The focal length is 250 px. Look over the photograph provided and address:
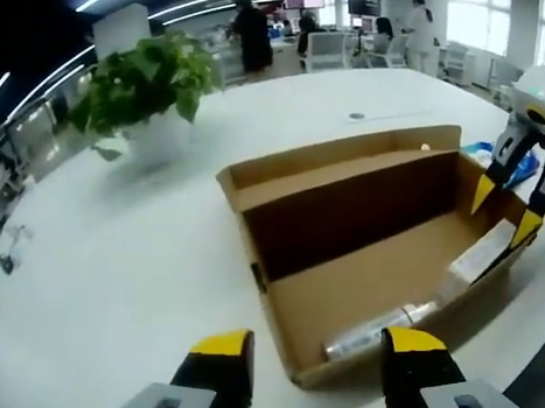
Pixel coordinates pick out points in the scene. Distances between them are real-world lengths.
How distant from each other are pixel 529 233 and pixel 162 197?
546 millimetres

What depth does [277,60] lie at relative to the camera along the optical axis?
8.659 ft

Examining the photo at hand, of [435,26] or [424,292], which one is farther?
[435,26]

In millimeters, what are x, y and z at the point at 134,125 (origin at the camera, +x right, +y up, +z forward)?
(-280, 157, 420)

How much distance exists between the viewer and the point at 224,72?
8.915ft

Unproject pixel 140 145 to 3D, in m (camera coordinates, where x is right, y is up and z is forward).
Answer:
(-0.297, 0.132, 0.482)

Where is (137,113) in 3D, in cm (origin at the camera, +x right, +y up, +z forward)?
(-26.7, 17.3, 40.1)

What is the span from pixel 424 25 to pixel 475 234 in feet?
12.22

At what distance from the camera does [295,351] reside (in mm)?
198

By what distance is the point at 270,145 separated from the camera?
19.92 inches

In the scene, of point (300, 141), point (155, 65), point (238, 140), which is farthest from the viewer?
point (238, 140)

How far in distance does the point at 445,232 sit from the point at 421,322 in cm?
18.5

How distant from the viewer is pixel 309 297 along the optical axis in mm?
239

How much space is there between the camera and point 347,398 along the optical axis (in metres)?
0.16

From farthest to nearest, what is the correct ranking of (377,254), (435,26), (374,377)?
(435,26)
(377,254)
(374,377)

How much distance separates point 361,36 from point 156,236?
3.85m

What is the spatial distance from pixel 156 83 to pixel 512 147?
552mm

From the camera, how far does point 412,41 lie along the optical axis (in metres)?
2.48

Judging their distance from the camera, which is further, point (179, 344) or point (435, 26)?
point (435, 26)

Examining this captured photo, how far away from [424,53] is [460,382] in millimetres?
4140

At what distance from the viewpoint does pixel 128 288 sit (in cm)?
29.3

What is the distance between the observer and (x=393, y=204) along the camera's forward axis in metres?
0.27

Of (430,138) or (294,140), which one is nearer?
(430,138)
